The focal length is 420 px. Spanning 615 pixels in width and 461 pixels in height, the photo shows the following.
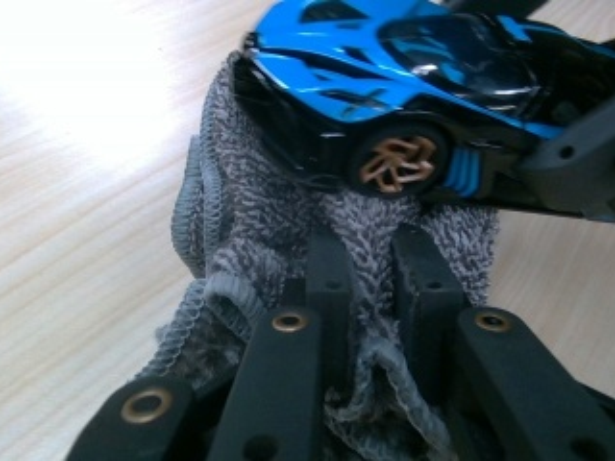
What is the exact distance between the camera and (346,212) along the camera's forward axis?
0.091 meters

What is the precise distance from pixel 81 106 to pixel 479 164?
8.12 inches

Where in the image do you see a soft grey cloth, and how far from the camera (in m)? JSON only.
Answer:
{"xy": [243, 219], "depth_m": 0.095}

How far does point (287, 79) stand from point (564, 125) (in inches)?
2.60

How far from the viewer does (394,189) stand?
3.78 inches

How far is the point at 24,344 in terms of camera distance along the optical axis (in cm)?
15.0

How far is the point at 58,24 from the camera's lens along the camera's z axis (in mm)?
257

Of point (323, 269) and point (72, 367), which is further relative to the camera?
point (72, 367)

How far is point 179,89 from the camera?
0.234 meters

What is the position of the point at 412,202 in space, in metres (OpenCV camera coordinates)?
(0.024, -0.006, 0.095)

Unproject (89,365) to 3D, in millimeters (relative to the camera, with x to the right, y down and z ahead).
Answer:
(-76, 48, 148)

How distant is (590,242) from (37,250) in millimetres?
249

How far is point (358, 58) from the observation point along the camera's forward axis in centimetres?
9.5

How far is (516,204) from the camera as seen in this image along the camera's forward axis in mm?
105

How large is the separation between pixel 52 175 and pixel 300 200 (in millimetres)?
151

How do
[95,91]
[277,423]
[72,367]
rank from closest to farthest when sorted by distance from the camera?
[277,423], [72,367], [95,91]

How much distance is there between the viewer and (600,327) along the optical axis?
0.563 ft

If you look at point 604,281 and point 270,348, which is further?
point 604,281
